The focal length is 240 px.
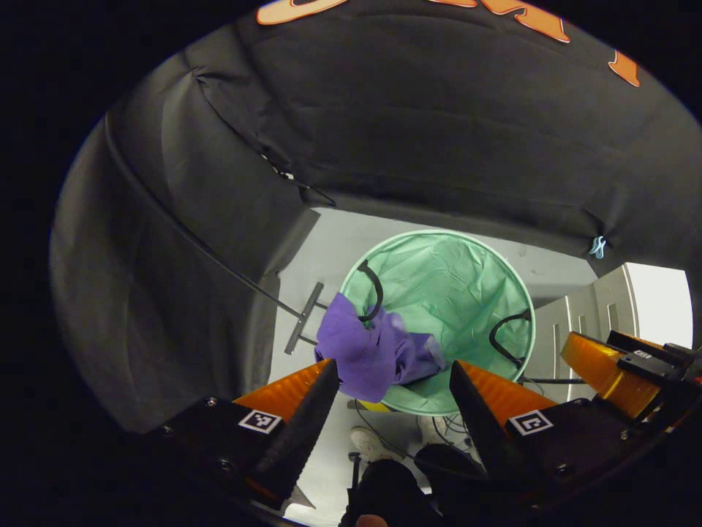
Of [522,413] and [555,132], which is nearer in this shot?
[522,413]

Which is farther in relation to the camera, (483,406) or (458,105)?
(458,105)

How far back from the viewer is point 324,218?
101.8cm

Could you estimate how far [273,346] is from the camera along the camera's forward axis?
0.868 m

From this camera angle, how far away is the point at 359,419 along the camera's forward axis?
61.7 cm

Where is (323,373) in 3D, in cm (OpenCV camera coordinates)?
(-2.0, 7.6, 12.9)

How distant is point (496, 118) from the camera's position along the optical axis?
39.3 centimetres

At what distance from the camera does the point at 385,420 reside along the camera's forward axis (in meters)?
0.591

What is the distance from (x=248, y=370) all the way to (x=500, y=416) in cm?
101.1

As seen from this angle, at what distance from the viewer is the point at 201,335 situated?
2.016 feet

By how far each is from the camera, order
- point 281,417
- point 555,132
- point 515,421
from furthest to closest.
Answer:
point 555,132
point 281,417
point 515,421

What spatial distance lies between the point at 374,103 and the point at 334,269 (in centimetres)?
66.0

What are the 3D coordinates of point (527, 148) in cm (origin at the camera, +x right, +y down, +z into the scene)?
(46.4, -37.3, 43.1)

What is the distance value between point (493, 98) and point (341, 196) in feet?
2.226

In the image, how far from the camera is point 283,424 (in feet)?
0.221

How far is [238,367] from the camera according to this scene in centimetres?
78.5

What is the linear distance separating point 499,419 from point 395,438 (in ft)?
2.509

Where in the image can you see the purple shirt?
(376, 351)
